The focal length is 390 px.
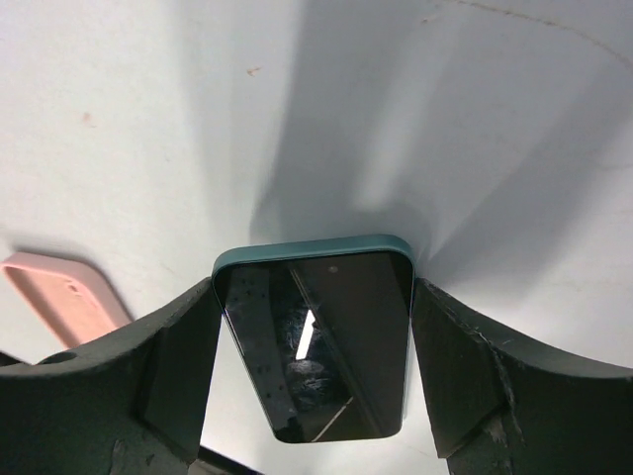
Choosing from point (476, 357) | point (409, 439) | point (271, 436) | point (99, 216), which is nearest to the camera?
point (476, 357)

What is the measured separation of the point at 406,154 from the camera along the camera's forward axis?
11.9 cm

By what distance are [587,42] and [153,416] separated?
0.129 metres

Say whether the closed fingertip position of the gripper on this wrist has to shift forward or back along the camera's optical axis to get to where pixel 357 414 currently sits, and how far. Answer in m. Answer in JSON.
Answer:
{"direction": "forward", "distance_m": 0.044}

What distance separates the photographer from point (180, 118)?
138 millimetres

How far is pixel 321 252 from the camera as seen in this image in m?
0.135

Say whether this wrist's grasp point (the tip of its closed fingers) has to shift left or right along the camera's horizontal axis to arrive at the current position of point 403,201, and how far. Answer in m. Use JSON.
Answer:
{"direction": "right", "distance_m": 0.029}

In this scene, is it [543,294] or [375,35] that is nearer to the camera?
[375,35]

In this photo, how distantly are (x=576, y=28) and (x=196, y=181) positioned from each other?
130 millimetres

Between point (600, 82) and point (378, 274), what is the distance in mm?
83

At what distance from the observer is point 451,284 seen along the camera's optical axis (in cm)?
14.4

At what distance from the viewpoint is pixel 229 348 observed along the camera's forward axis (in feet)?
0.749

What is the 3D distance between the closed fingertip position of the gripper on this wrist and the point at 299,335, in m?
0.026

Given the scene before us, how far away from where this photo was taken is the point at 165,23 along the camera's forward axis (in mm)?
117

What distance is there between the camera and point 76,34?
0.427 feet

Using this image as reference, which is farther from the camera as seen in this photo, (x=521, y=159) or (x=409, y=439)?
(x=409, y=439)

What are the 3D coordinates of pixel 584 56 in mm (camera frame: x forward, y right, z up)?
(89, 61, 43)

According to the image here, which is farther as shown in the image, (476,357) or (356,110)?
(356,110)

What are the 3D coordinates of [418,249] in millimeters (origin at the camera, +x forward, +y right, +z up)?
(140, 35, -4)

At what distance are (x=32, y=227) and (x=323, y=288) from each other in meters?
0.181

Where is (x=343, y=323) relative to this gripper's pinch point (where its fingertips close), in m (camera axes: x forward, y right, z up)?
(0.005, 0.010, -0.016)

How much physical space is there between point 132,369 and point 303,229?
0.288 ft

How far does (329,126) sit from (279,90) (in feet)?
0.062

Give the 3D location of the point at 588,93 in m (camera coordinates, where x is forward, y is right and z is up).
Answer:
(0.093, 0.065, 0.036)

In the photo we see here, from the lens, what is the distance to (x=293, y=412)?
0.195m

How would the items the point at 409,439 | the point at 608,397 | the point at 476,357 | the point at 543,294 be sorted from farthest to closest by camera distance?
the point at 409,439, the point at 543,294, the point at 476,357, the point at 608,397

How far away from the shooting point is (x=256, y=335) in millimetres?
161
